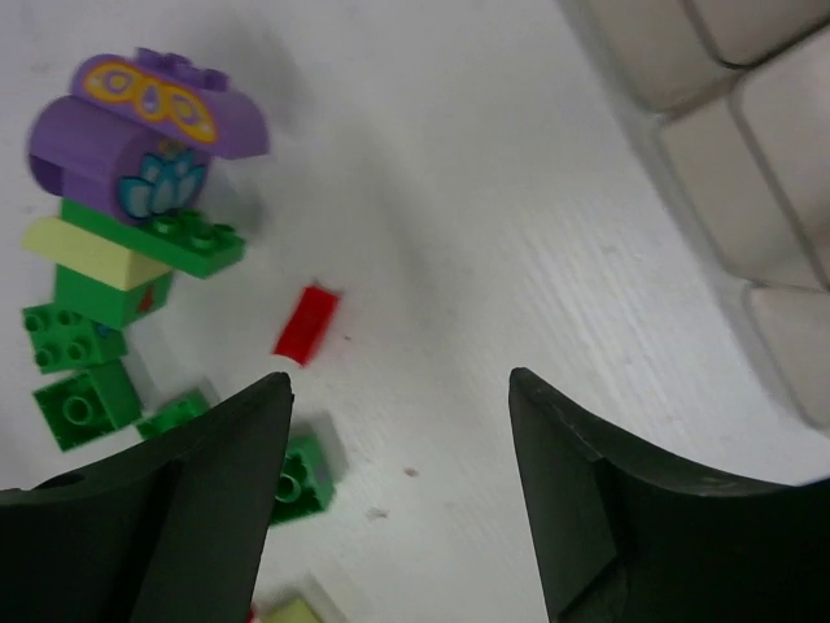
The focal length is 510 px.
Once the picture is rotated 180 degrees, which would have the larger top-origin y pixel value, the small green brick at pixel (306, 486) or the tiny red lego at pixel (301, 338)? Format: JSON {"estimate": "the tiny red lego"}
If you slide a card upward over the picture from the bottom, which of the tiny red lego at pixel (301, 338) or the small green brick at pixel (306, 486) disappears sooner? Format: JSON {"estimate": "the small green brick"}
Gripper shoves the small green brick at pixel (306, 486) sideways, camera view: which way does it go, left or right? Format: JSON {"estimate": "left"}
